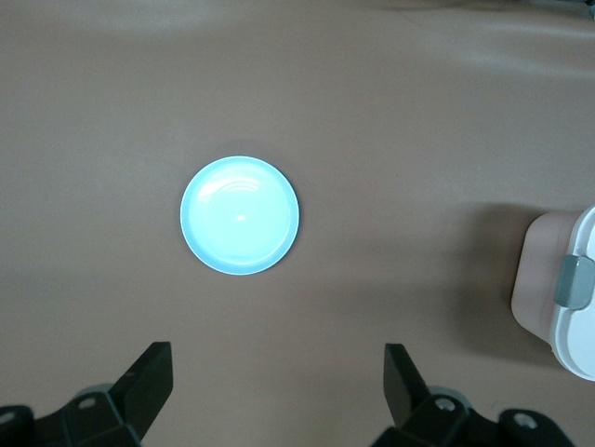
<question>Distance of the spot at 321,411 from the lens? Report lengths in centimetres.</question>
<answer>Approximately 60.1 cm.</answer>
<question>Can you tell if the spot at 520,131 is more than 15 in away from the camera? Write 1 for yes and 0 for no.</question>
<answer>1</answer>
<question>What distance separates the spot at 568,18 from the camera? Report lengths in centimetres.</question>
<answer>Approximately 57.4 cm.</answer>
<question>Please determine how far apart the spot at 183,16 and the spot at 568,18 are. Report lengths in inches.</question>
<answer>Approximately 24.1 in.</answer>
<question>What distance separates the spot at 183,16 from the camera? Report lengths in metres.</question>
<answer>Approximately 0.563 m.</answer>
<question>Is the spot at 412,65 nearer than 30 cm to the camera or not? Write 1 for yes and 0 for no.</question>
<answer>0</answer>
